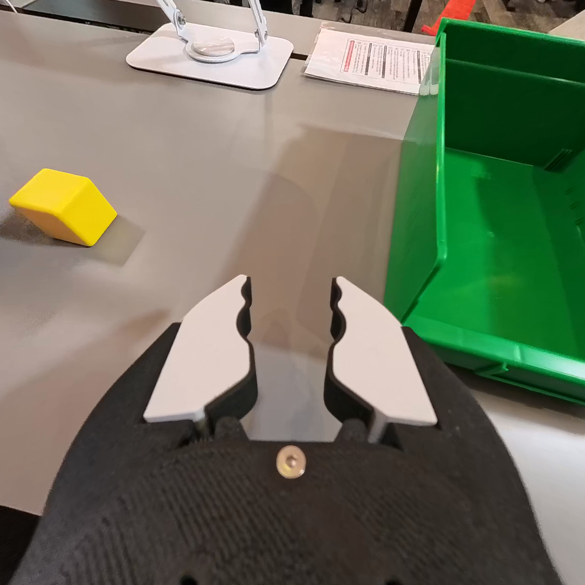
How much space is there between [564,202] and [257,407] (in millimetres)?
379

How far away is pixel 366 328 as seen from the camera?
93 mm

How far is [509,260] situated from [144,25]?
0.66 meters

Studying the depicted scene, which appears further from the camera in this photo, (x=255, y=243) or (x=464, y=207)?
(x=464, y=207)

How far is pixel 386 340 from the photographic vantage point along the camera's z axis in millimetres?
87

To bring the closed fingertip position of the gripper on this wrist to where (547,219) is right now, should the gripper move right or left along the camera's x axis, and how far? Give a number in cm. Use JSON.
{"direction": "right", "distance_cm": 26.7}

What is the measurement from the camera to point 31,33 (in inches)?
15.24

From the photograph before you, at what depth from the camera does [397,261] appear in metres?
0.18

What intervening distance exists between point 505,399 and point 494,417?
17 mm

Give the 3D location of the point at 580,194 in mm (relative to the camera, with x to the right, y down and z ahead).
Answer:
(302, -102, 257)

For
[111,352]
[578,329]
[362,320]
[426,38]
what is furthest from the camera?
[426,38]

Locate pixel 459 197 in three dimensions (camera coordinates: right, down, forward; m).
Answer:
(0.181, -0.103, 0.266)

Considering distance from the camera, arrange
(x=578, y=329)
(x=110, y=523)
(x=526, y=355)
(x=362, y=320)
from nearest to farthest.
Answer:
(x=110, y=523), (x=362, y=320), (x=526, y=355), (x=578, y=329)

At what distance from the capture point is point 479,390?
6.98 inches

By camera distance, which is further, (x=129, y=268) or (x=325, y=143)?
(x=325, y=143)

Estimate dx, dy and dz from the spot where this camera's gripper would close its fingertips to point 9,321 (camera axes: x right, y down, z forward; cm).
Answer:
(-21.0, 2.9, 3.7)

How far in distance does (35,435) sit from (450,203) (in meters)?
0.39

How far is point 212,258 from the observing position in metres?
0.22

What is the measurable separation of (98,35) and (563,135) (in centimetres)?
66.7

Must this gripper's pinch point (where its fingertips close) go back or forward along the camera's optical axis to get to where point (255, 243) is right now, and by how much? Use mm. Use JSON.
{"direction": "forward", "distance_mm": 81}

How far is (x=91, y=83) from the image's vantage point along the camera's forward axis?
33.3cm

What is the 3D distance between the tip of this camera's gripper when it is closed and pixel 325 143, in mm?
238

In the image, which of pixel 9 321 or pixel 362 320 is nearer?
pixel 362 320

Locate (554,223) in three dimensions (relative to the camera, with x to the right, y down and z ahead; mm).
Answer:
(272, -72, 254)

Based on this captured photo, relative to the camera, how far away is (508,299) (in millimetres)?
212

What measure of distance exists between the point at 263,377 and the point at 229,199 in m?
0.18

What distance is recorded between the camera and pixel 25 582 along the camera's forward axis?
0.128 feet
